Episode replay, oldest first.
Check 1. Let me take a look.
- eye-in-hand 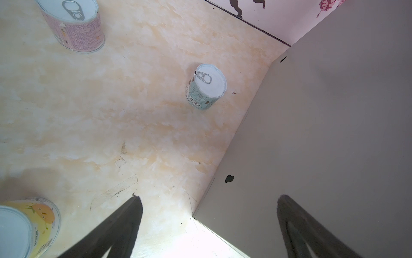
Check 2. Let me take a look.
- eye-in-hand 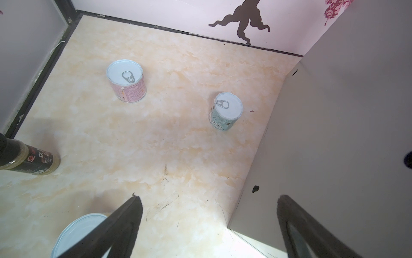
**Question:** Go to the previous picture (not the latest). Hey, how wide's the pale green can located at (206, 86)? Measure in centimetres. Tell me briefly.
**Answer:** For the pale green can located at (206, 86), the width is 7.1 cm.

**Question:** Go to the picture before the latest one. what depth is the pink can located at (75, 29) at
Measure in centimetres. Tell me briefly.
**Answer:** The camera is separated from the pink can located at (75, 29) by 22.3 cm.

